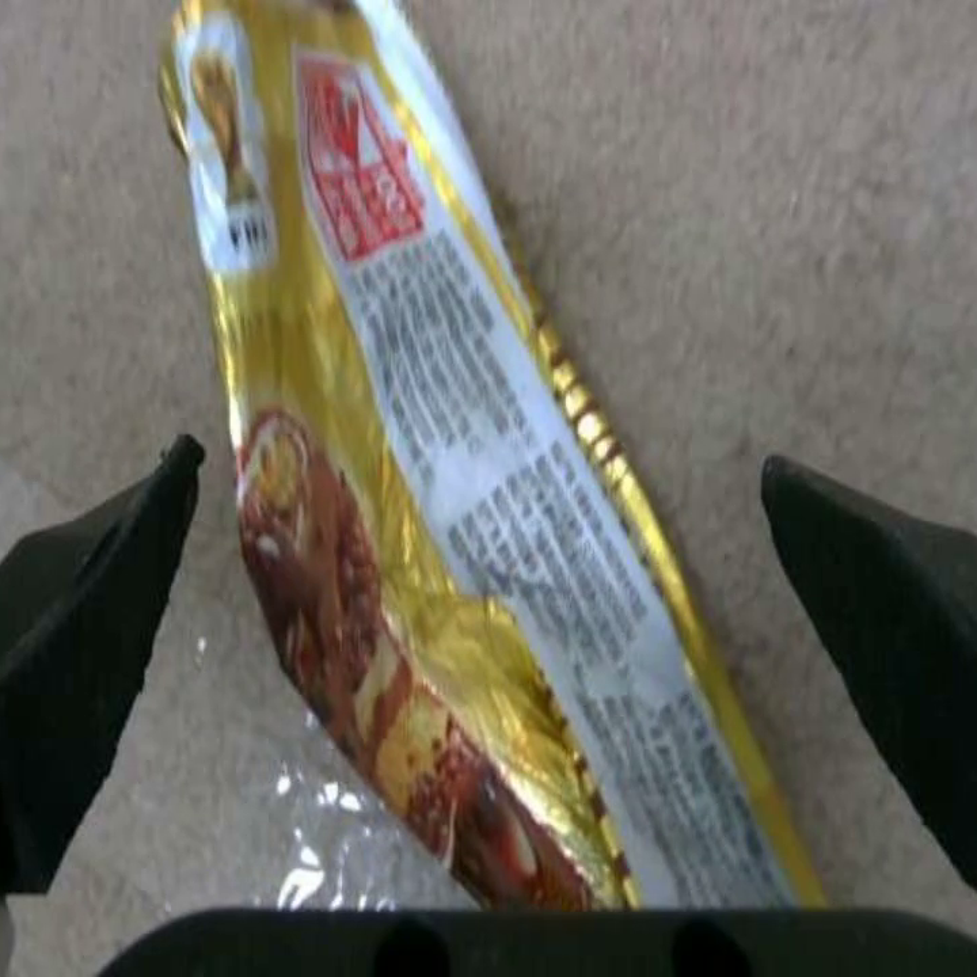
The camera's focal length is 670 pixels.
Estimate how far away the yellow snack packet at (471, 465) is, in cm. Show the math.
Physical size ≈ 6.7 cm
Edge pixels: (246, 565), (599, 409)
Apparent size = √((599 - 246)² + (565 - 409)²) = 386 px
Depth = focal length · physical size / apparent size = 670 · 6.7 / 386 = 11.6 cm
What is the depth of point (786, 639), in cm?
11.3
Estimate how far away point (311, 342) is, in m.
0.127
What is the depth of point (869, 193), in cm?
12.5
